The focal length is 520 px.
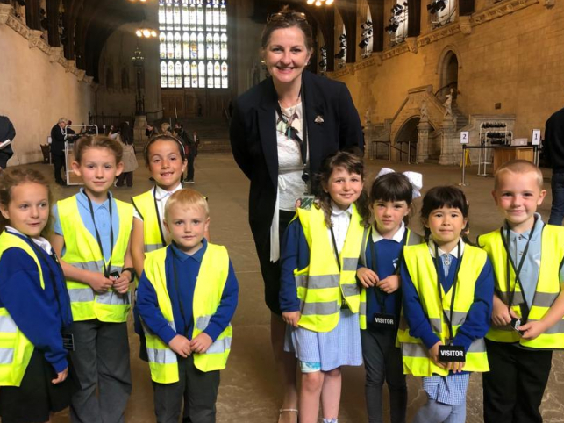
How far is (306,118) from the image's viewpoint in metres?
2.20

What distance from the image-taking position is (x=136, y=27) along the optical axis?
1534 inches

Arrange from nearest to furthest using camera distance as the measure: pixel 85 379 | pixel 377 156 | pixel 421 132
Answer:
pixel 85 379, pixel 421 132, pixel 377 156

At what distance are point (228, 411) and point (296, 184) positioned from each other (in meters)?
1.16

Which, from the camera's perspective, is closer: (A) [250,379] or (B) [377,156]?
(A) [250,379]

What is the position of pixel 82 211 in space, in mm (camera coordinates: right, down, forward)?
(-821, -2, 2100)

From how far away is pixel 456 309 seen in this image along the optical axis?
6.36ft

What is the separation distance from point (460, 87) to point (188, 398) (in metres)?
22.1

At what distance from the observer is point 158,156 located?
227cm

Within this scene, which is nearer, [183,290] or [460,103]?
[183,290]

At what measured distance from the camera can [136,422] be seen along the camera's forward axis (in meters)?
2.38

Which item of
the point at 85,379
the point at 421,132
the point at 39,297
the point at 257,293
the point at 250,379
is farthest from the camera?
the point at 421,132

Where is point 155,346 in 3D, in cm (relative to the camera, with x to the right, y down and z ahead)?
(-48, 51, 195)

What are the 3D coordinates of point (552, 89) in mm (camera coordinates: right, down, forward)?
(8465, -3806, 16569)

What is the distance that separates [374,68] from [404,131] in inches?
277

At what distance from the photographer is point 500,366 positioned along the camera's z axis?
79.7 inches

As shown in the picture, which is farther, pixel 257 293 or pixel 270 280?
pixel 257 293

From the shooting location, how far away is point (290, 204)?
7.46ft

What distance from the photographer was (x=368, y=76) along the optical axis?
30.7 m

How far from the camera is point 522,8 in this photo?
57.7 ft

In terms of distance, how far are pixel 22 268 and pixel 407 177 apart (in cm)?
147

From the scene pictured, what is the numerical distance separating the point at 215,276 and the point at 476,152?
60.1ft

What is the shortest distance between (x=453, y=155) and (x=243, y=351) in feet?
58.4
